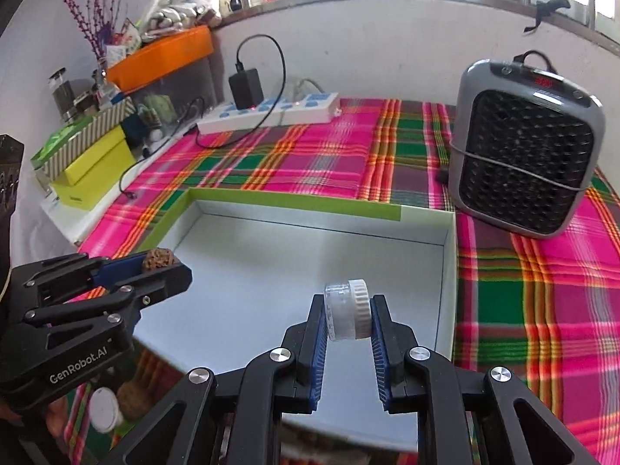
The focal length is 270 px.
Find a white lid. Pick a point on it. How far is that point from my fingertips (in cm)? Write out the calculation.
Where the fingertips would meet: pixel (348, 309), depth ≈ 12.9 cm
White lid: pixel (358, 288), depth ≈ 11.0 cm
Forward = object depth − fingertip depth = 11.0 − 12.9 = -1.9 cm
Right of the fingertips ≈ 0.4 cm
Down from the fingertips ≈ -1.5 cm
Total distance = √(forward² + right² + down²) = √((-1.9)² + 0.4² + (-1.5)²) = 2.5 cm
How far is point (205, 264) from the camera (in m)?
0.205
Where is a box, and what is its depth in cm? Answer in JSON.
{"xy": [259, 253], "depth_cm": 20.8}
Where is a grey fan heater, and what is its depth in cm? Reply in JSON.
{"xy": [527, 137], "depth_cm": 13.8}
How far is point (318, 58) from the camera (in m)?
0.443
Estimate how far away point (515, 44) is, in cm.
29.6
